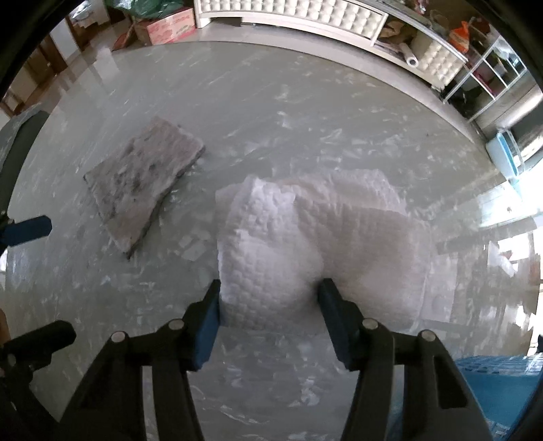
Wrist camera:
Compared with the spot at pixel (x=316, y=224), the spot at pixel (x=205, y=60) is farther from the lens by 5.1 cm.
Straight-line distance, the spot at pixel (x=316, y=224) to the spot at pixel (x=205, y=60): 20.4 cm.
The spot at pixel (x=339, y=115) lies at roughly 14.8 cm from the camera.
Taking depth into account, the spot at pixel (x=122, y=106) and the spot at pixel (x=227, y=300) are 20.4 cm apart.
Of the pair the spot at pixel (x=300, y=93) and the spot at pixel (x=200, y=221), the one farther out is the spot at pixel (x=300, y=93).
